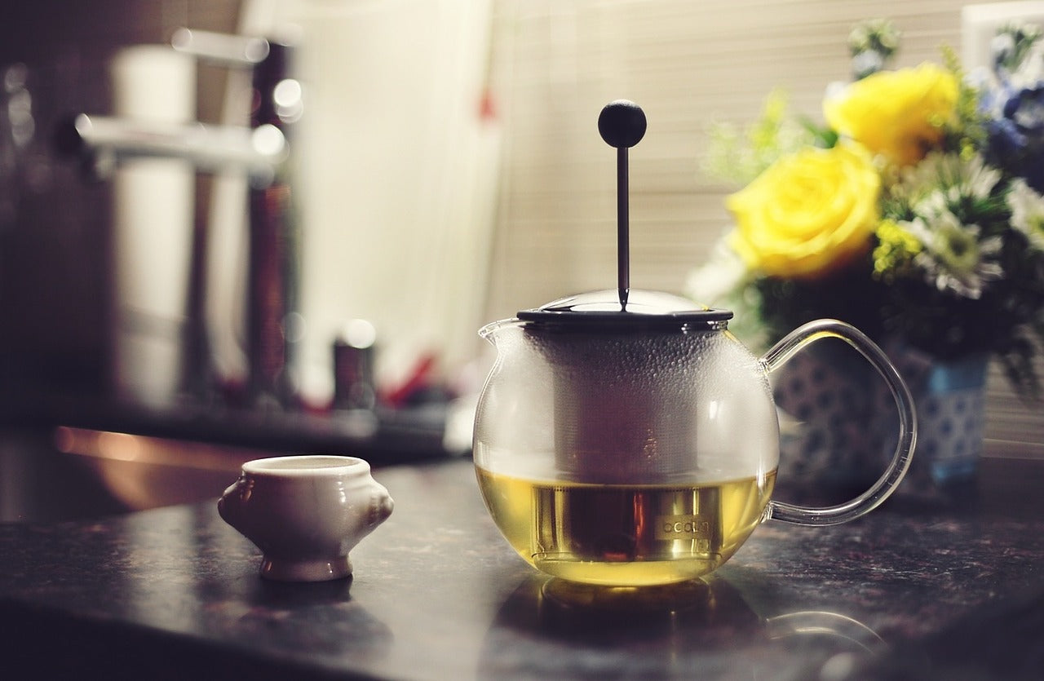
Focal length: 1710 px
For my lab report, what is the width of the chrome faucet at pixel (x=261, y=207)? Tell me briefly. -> It measures about 15.8 cm.
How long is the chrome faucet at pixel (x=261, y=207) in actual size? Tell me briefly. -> I'd say 32.4 cm.
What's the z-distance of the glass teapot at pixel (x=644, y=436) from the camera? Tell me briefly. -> The depth is 68.0 cm.
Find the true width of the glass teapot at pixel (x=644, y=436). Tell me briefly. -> About 17.8 cm across.
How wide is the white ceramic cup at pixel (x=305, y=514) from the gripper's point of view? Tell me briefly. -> Maybe 7.1 cm.
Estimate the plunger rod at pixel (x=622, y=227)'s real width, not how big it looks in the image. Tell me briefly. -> Maybe 0.5 cm.
